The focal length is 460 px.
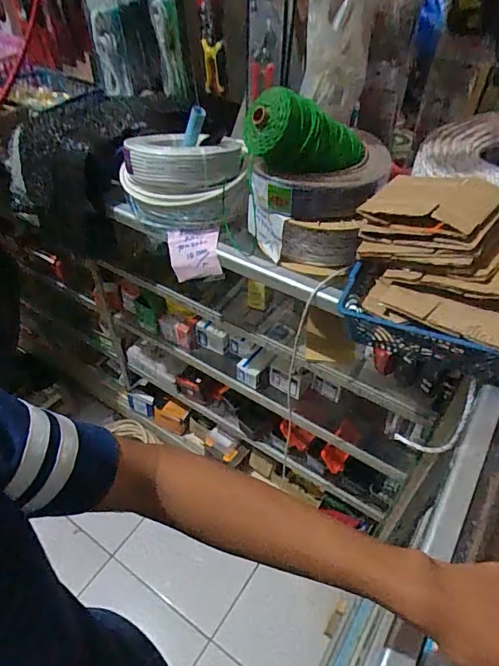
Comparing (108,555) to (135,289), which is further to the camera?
(108,555)

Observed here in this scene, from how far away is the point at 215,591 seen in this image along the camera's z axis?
143.7 centimetres

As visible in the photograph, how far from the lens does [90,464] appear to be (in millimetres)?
361

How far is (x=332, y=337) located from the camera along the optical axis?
3.388 ft

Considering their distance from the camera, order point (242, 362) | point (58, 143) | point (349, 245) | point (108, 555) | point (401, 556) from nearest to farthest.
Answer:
point (401, 556) < point (349, 245) < point (58, 143) < point (242, 362) < point (108, 555)

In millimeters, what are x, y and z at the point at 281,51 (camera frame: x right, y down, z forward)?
(73, -635, 1033)

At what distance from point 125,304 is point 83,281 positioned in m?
0.17

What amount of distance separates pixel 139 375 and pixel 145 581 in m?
0.65

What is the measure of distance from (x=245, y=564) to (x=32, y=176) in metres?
1.30

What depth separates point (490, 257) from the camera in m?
0.63

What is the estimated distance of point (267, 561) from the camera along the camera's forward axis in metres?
0.40

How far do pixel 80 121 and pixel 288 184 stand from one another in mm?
606

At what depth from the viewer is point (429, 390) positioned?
3.019 ft

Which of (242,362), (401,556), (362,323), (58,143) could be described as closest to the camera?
(401,556)

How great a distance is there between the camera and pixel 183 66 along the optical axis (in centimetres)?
113.2

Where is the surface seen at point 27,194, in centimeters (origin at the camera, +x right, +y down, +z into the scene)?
(-50.2, -31.2, 103.1)

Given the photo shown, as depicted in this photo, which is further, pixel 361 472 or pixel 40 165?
pixel 361 472

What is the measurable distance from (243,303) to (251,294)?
0.21 metres

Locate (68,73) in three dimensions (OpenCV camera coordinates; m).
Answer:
(-0.501, -0.718, 1.264)

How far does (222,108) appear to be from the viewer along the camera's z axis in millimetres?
1174

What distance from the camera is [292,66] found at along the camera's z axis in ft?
3.44

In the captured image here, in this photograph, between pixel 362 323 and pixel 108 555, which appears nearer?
pixel 362 323

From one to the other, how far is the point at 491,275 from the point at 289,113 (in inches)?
14.82
